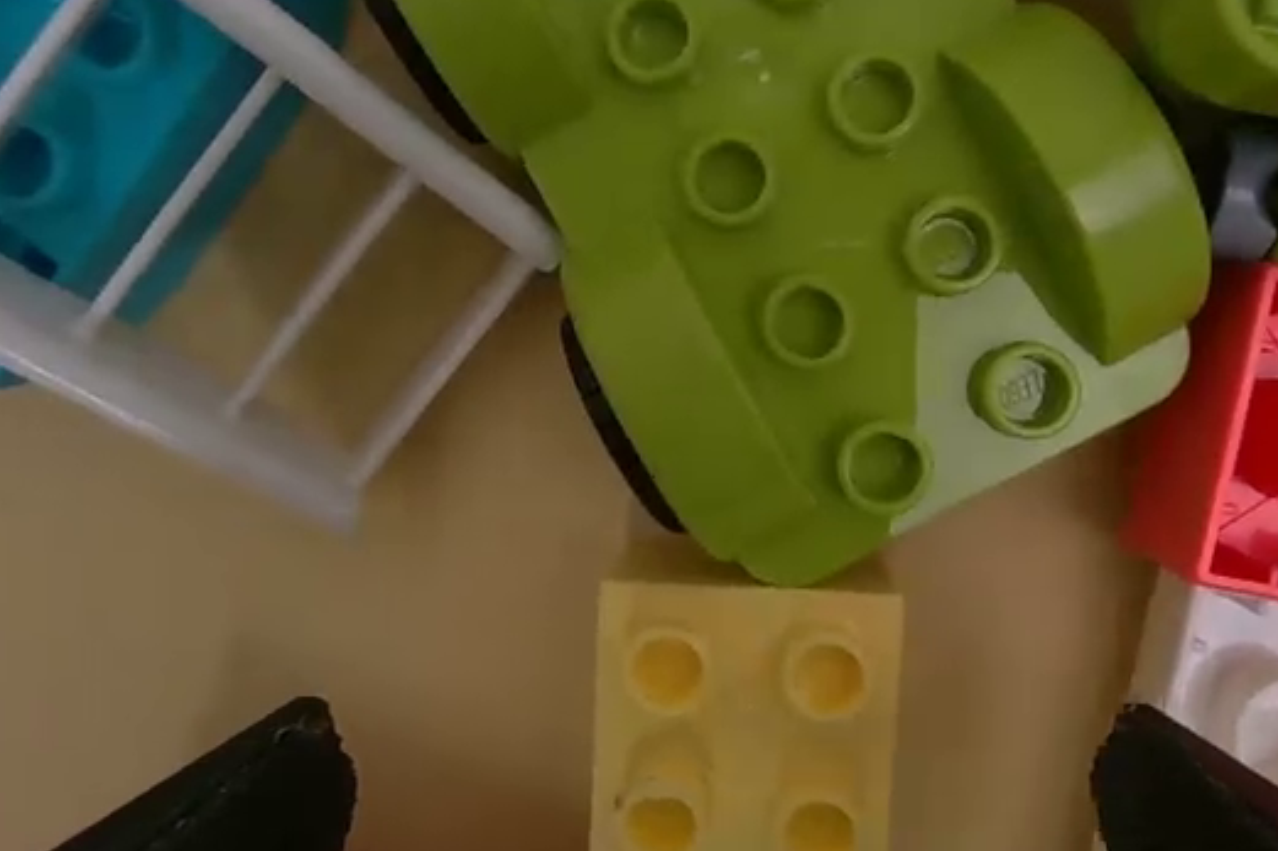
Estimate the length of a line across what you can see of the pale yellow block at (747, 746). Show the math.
Physical size ≈ 3.2 cm
Endpoints: (594, 738), (890, 754)
Size in pixels = √((890 − 594)² + (754 − 738)²) = 296 px
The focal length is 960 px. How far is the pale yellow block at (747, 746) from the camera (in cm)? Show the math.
Distance from the camera = focal length × physical size / size in pixels = 960 × 3.2 / 296 = 10.4 cm
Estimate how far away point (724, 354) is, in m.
0.090
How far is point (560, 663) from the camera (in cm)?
12.4
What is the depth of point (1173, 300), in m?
0.094
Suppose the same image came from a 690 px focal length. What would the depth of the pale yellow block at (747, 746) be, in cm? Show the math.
Distance from the camera = focal length × physical size / size in pixels = 690 × 3.2 / 296 = 7.5 cm
